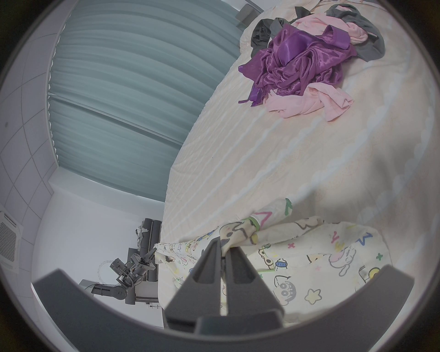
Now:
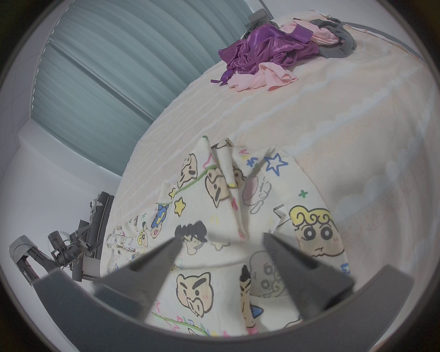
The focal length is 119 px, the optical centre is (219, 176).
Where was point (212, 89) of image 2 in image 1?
[244, 112]
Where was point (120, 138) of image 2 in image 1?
[153, 167]
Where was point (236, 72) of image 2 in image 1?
[272, 91]
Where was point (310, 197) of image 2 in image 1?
[383, 259]
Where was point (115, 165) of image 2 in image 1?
[154, 193]
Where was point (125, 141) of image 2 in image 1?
[157, 169]
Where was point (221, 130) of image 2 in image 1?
[287, 179]
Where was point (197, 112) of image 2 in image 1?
[239, 144]
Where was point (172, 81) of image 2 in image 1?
[187, 103]
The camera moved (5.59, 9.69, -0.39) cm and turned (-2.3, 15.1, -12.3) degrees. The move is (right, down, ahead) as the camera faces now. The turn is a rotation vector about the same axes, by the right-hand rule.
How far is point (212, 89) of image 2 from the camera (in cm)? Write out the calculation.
Same point in image 1: (244, 112)
Lens distortion: too large to triangulate
Depth by eye ≈ 37.3 cm
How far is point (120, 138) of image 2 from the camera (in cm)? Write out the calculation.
Same point in image 1: (153, 167)
Lens distortion: too large to triangulate
Depth by eye ≈ 142.3 cm
